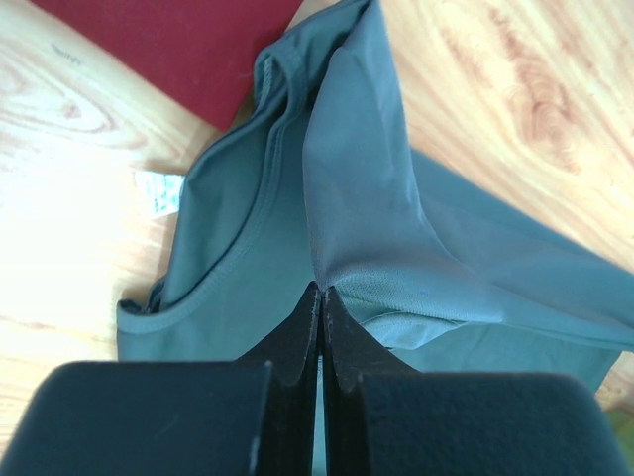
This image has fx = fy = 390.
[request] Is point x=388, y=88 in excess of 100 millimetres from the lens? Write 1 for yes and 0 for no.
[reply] 1
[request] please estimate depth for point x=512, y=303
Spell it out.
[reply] Three hundred forty-five millimetres.
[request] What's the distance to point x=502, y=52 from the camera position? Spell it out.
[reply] Two hundred ninety-one millimetres.
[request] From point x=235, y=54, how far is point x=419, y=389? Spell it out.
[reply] One hundred ninety-six millimetres.
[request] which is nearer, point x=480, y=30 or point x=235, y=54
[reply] Point x=235, y=54.
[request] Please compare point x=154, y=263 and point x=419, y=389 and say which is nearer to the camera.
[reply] Point x=419, y=389.
